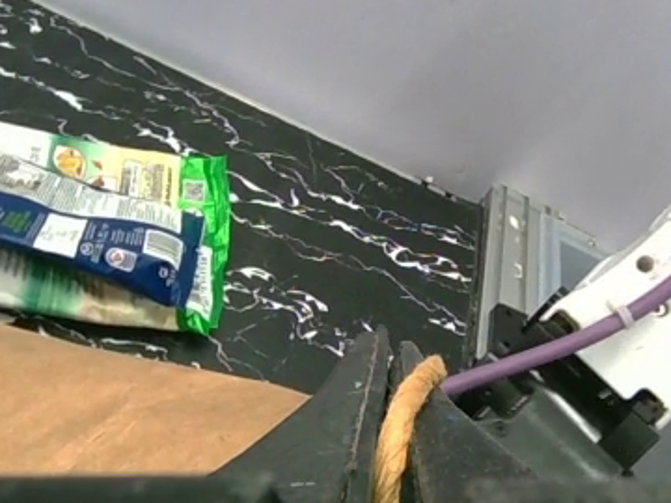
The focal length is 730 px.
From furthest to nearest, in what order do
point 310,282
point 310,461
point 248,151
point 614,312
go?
point 248,151 → point 310,282 → point 614,312 → point 310,461

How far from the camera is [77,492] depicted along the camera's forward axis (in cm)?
3.4

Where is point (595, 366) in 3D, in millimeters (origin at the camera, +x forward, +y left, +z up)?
(280, -103, -45)

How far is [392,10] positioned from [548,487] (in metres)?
0.719

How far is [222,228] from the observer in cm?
61.3

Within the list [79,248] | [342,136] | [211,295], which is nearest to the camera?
[79,248]

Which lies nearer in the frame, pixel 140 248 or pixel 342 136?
pixel 140 248

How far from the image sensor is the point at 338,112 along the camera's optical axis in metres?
0.797

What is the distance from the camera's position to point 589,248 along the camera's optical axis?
0.820 metres

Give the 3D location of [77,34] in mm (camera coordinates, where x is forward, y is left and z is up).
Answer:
(727, 247, 209)

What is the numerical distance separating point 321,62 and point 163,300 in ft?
1.177

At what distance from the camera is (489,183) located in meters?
0.828

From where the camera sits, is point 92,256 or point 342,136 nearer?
point 92,256

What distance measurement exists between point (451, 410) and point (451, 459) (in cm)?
1.9

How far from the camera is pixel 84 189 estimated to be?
0.575 meters

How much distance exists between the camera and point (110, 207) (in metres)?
0.555

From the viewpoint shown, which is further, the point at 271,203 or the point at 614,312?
the point at 271,203

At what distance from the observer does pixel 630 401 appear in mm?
277

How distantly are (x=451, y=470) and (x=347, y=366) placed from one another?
0.160 ft

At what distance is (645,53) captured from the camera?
0.685 metres

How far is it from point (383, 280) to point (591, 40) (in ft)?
1.010

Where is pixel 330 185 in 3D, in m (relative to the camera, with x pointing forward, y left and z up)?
(0.722, 0.003, 0.065)

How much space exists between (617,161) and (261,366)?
0.463 metres
